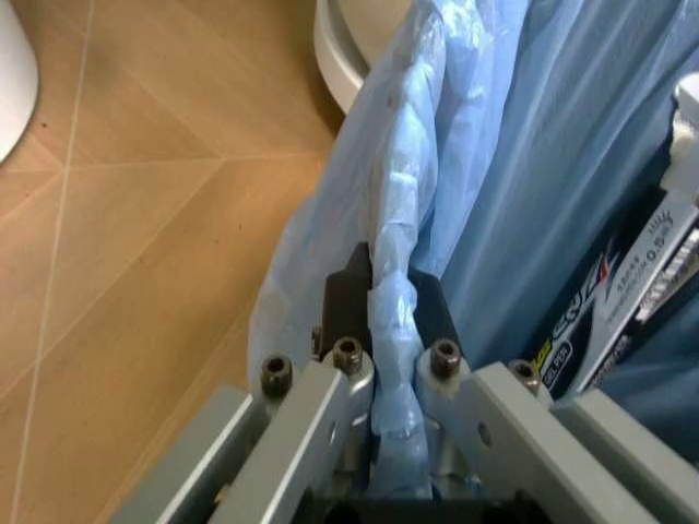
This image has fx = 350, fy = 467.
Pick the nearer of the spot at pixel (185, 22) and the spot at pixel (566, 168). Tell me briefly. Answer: Should be the spot at pixel (566, 168).
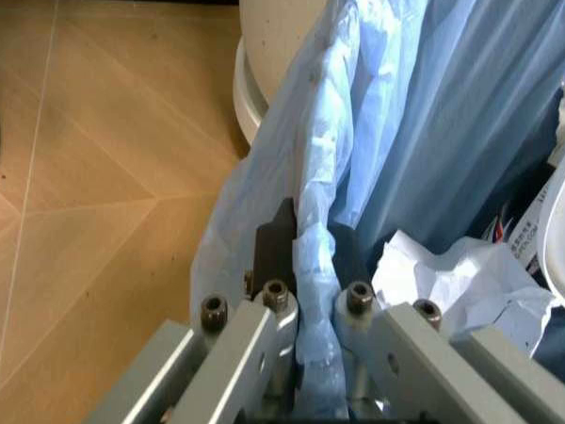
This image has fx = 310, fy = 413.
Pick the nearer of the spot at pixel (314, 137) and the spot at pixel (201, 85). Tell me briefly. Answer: Should be the spot at pixel (314, 137).
